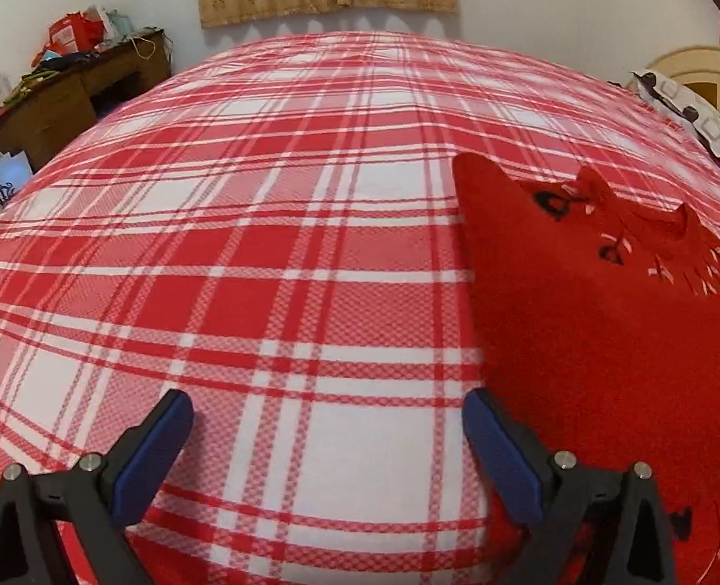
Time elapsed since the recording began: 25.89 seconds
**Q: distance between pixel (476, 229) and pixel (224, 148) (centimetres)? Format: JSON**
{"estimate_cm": 21.4}

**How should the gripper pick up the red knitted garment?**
Pinch a fold of the fabric gently and lift it slowly so the knit doesn't snag or stretch.

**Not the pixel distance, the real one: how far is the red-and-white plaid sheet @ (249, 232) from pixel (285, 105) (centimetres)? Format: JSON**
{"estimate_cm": 21.0}

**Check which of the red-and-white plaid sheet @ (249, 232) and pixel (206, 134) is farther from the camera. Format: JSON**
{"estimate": "pixel (206, 134)"}

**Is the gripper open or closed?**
The gripper is open, with a wide gap between its two fingers.

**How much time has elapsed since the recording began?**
25.89 seconds have elapsed since the recording began.

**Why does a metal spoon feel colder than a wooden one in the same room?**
Metal conducts heat away from your hand faster than wood does.

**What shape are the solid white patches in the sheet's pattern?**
Roughly square or rectangular

